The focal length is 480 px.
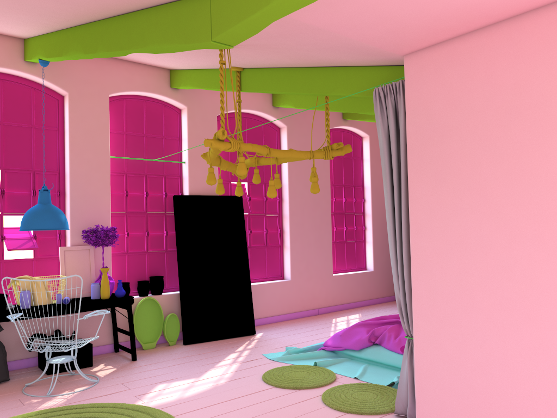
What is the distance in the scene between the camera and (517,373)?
302cm

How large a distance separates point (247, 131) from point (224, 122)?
14.0 feet

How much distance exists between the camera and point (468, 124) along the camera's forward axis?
10.7 ft

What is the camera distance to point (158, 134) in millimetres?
7479

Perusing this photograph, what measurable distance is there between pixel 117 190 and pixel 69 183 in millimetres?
750

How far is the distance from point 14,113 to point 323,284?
5.88 meters

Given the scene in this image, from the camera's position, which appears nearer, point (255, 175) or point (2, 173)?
point (255, 175)

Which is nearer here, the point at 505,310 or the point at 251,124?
the point at 505,310

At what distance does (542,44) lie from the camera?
2.91 meters

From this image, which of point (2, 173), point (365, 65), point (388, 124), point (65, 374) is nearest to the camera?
point (388, 124)

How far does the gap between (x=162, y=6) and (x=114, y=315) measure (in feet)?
15.5

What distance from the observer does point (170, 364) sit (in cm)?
594

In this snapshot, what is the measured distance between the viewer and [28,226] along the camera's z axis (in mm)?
5365

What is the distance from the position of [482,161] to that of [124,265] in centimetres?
539

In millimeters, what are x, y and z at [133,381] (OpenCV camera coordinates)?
(-1594, 1838, 5305)

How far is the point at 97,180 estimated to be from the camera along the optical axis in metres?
6.63

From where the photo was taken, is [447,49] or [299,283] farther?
[299,283]

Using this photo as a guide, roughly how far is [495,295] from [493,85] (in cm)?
137

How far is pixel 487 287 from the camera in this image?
3.17 meters

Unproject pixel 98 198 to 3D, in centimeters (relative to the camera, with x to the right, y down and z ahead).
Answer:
(-247, -22, 664)

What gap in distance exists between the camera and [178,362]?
605cm

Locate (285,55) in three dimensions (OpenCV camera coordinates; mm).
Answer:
(68, -1467, 4444)

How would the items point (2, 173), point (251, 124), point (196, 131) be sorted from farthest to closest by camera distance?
point (251, 124)
point (196, 131)
point (2, 173)
